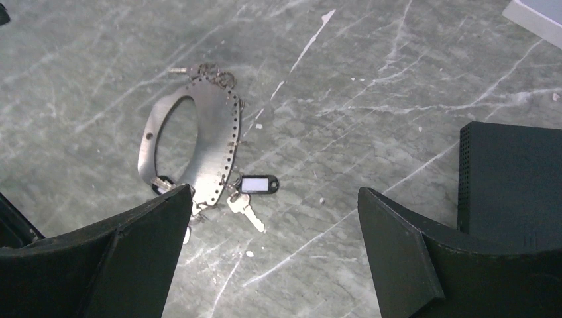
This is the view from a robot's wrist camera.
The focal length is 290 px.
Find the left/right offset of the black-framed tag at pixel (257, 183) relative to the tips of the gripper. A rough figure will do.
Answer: left 1 inch
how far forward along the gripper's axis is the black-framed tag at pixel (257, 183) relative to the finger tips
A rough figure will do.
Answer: 4 inches
